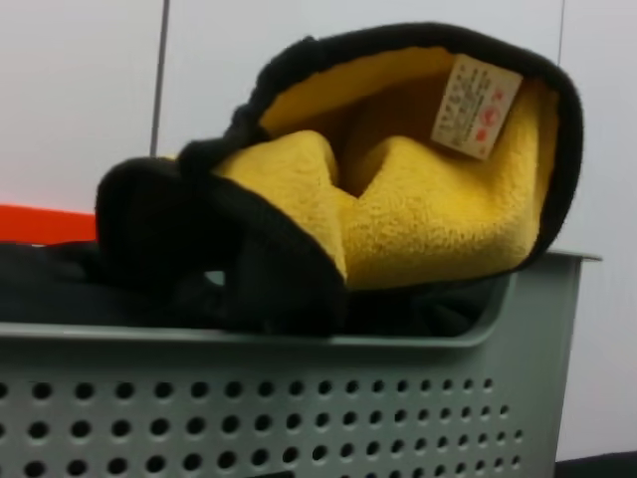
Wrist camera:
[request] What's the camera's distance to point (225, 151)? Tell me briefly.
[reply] 16.0cm, roughly.
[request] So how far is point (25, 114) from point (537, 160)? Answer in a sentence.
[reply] I'd say 31.0cm.
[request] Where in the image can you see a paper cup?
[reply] The camera can't see the paper cup from here.
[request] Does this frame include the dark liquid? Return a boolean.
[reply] False
